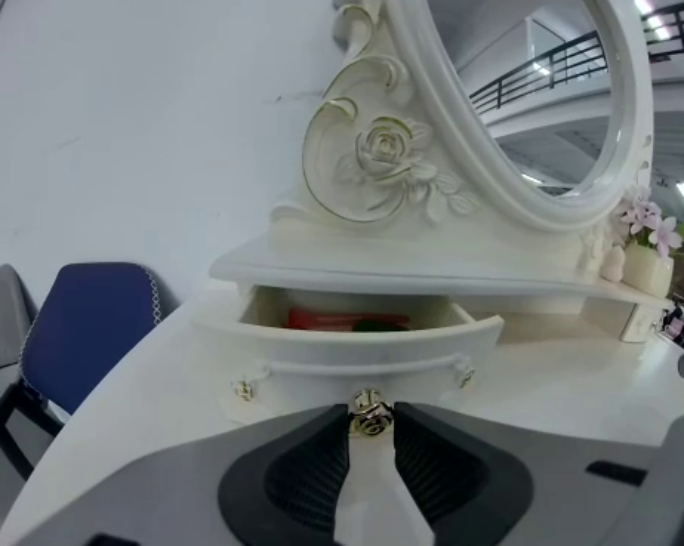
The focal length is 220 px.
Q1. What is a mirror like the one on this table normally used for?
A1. It is used for looking at your own reflection, such as when doing hair or makeup.

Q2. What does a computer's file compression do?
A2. It makes files take up less storage space by encoding their data more efficiently.

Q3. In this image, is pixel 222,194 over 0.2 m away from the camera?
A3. Yes

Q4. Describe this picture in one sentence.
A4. A gripper reaches toward the knob of a partly open drawer on an ornate white dressing table with a mirror, with a blue-backed chair off to the left.

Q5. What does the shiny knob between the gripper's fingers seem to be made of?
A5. Gold-toned metal

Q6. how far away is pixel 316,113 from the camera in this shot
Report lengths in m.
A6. 0.204 m

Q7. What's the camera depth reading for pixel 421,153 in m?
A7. 0.225 m

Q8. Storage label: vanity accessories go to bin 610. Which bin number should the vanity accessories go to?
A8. They should go to bin 610.

